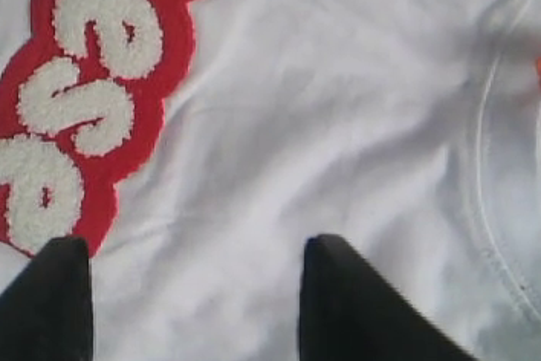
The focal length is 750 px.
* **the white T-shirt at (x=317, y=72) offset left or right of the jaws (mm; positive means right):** 43
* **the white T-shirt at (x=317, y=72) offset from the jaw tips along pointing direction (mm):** 141
